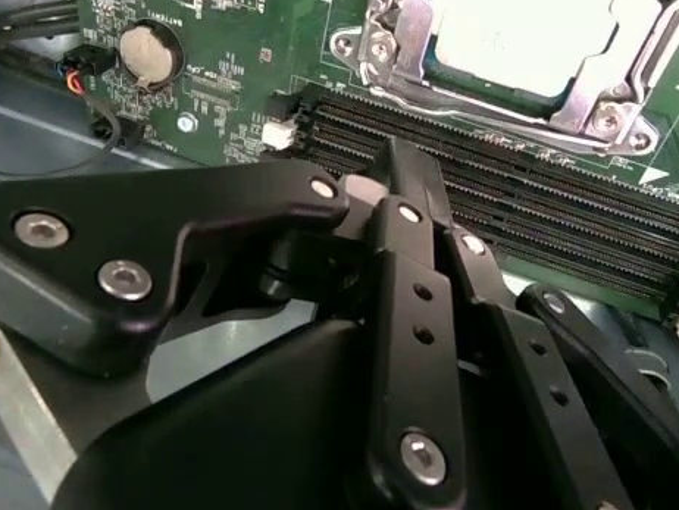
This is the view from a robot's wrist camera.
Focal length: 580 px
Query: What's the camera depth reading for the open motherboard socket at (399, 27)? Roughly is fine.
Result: Maybe 16 centimeters.
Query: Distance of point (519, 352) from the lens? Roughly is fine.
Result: Close to 9 centimeters.
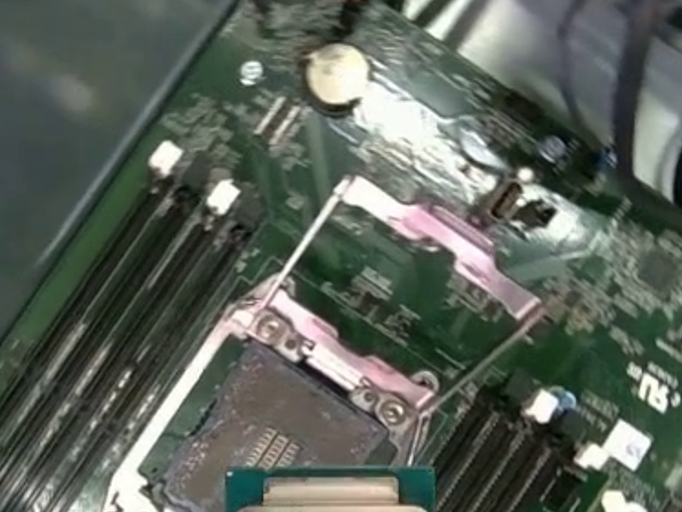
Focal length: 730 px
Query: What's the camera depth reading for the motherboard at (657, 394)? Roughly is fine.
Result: Maybe 24 centimeters.
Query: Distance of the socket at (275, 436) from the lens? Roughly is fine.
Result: Close to 23 centimeters.
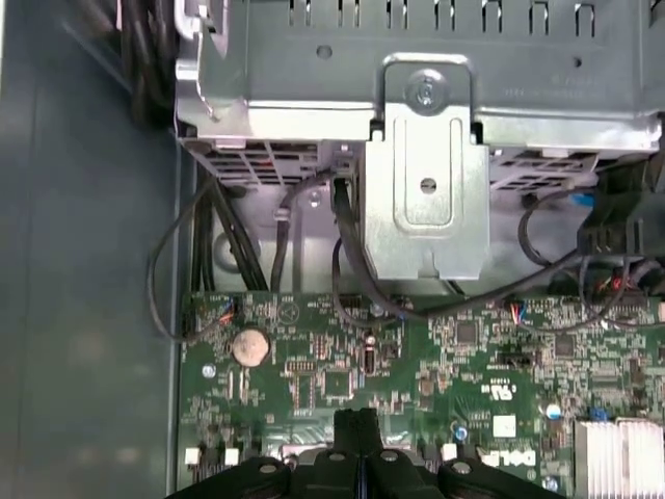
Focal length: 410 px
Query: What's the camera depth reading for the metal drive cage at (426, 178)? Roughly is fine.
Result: Maybe 16 centimeters.
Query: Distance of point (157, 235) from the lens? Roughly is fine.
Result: Close to 20 centimeters.
